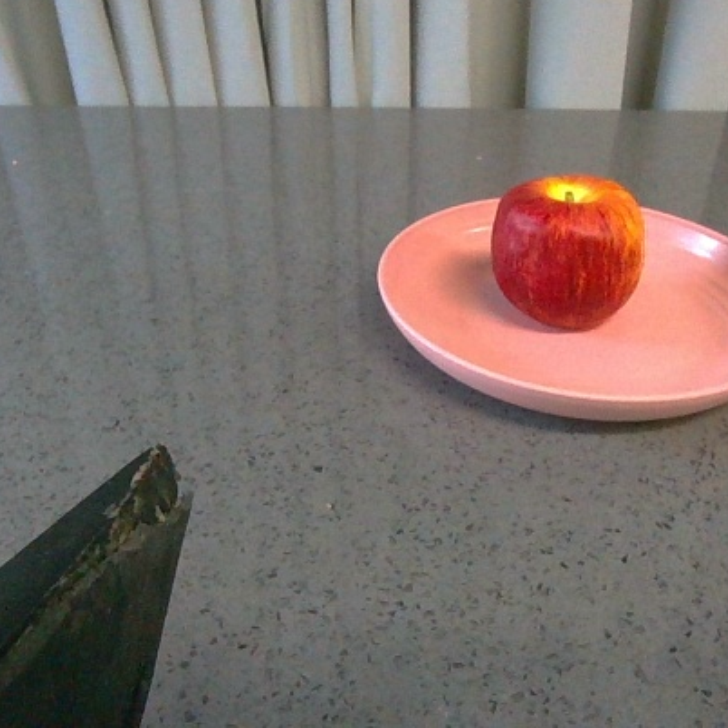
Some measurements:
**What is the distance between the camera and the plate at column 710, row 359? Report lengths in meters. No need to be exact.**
About 0.33 meters.

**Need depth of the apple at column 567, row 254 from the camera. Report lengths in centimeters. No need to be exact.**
About 31 centimeters.

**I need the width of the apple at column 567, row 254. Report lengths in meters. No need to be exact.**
About 0.07 meters.

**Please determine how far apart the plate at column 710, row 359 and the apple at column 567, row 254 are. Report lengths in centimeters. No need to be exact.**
About 8 centimeters.

